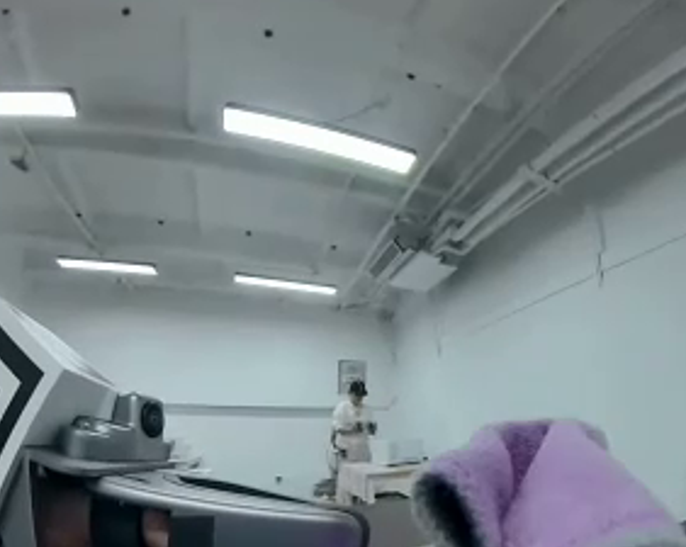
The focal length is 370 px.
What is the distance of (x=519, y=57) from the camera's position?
2450mm

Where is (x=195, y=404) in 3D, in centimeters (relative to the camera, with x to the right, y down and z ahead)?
(-206.3, 163.8, 506.8)

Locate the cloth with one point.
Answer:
(548,531)

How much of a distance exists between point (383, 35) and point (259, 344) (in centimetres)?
417.5

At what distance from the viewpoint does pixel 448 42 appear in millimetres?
2526

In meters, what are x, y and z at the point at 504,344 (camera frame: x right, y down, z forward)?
(1.395, 0.598, 3.019)

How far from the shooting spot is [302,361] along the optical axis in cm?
556.1

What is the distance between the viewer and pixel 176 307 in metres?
5.51

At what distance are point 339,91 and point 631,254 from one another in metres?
2.52

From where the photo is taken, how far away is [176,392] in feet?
16.68

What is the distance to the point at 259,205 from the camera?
4.32 meters

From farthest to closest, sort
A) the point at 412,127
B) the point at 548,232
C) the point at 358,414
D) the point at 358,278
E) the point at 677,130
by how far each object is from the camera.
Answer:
the point at 358,278
the point at 358,414
the point at 412,127
the point at 548,232
the point at 677,130

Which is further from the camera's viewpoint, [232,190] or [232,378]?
[232,378]

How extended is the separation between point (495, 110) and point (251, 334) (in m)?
4.24

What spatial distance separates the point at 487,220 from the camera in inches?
114.55

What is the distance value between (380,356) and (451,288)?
2001mm

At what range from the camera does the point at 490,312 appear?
3376 mm

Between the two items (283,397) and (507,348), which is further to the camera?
(283,397)
